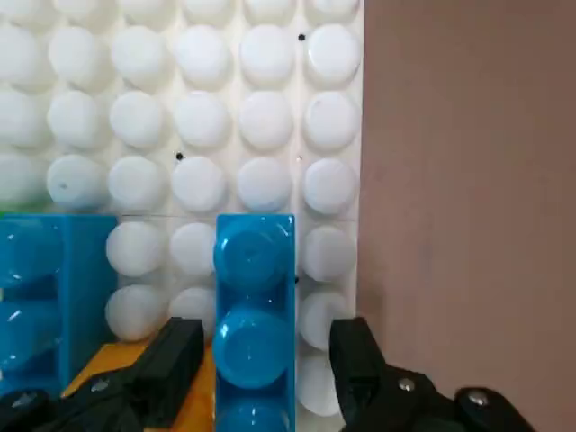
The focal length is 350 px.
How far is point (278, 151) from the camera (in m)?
0.17
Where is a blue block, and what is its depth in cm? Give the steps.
Location: (255, 251)
Edges: (217, 323), (294, 323)
Apparent size = 294 − 217 = 77 px
Physical size ≈ 2.7 cm
Distance from the camera = focal length × physical size ÷ apparent size = 350 × 2.7 ÷ 77 = 12.3 cm
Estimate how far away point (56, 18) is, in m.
0.18
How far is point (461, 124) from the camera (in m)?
0.20
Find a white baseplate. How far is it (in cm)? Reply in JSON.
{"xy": [302, 58], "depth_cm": 17.1}
